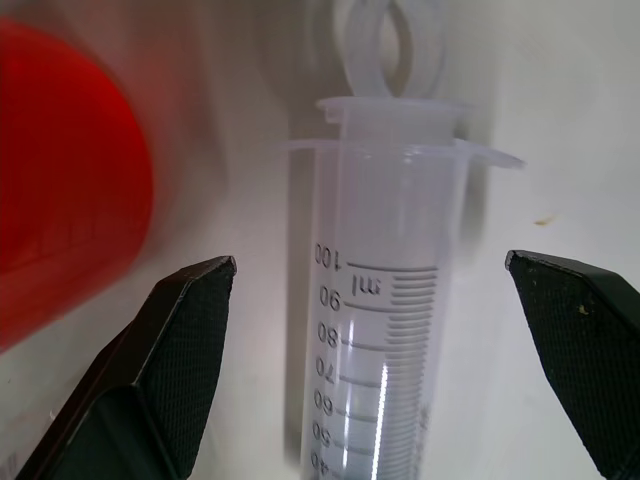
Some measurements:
The barrel at (384, 329) sits 9.6 cm from the camera.
Seen from the camera, the spot at (234, 33) lies at a depth of 10.1 cm.
Of the two, the spot at (304, 107) and the spot at (205, 411), the one nearest the camera is the spot at (205, 411).
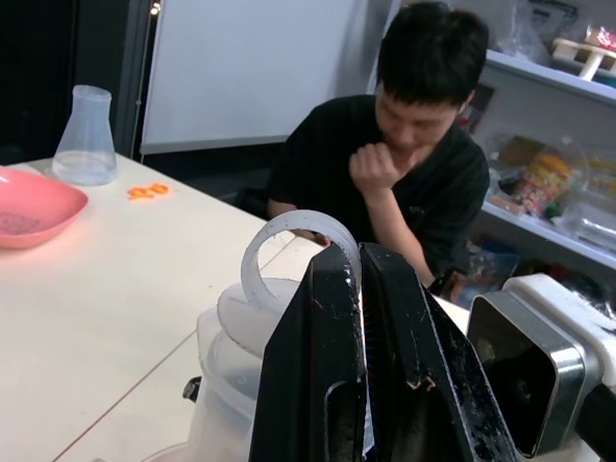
The person at (418, 161) sits 77.7 cm from the camera.
Seen from the camera, the spot at (289, 193) lies at a depth of 95.6 cm.
Of the two, the spot at (467, 343) and the spot at (148, 69), the one nearest the camera is the spot at (467, 343).
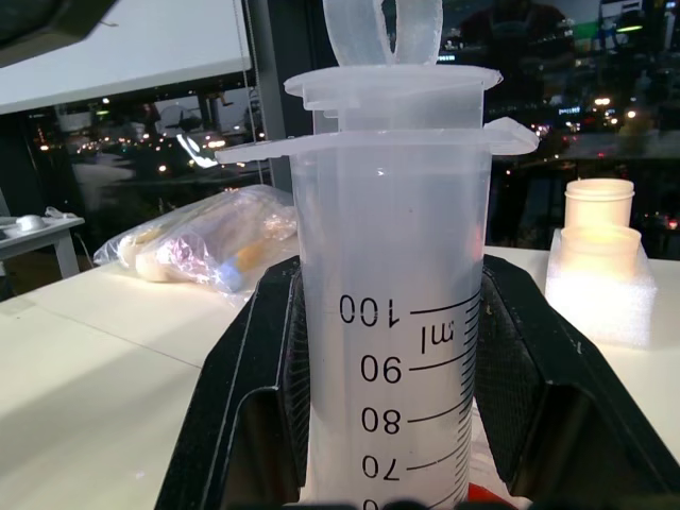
The syringe at (388, 320) sits 6.9 cm from the camera.
Seen from the camera, the spot at (402, 325) lies at a depth of 6.9 cm.
Of the two, the spot at (633, 360) and the spot at (392, 202), the one nearest the camera is the spot at (392, 202).
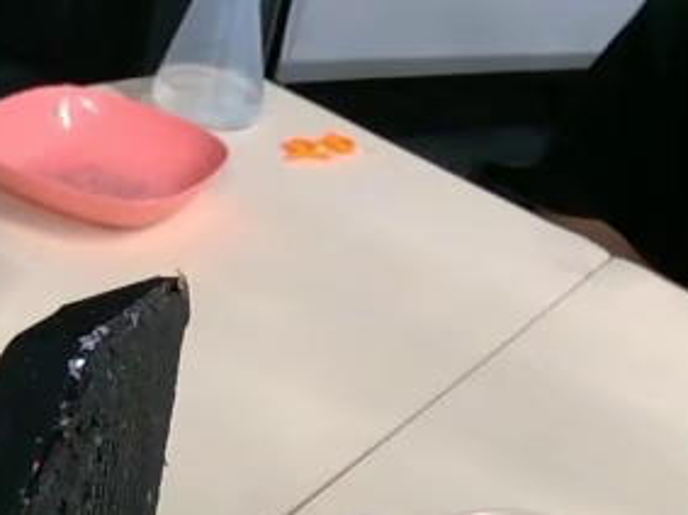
The spot at (640, 69) sits 95.2 cm from the camera.
Seen from the camera, the spot at (103, 392) lies at a depth of 7.7 cm.
Of the two, the pink dish at (96, 149) and the spot at (628, 74), the one nearest the camera is the pink dish at (96, 149).
